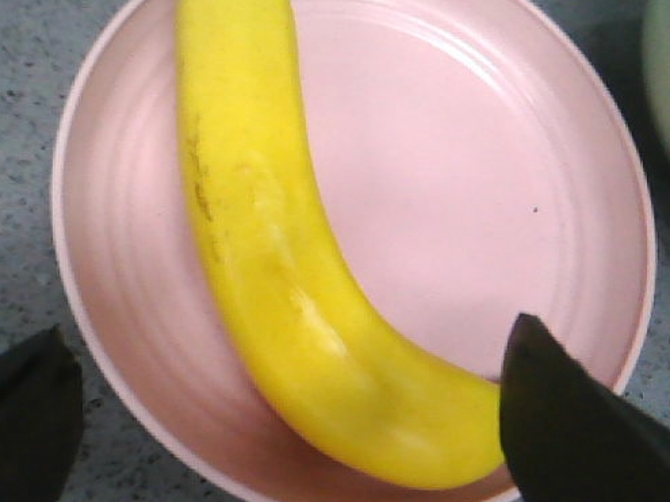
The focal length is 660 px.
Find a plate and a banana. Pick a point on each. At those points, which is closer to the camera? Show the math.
Plate: at (482, 184), depth ≈ 24.5 cm
Banana: at (398, 414), depth ≈ 17.5 cm
Comparison: 17.5 < 24.5
Closer: banana
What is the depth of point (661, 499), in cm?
7.1
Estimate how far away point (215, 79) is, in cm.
18.8
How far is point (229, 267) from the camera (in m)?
0.177
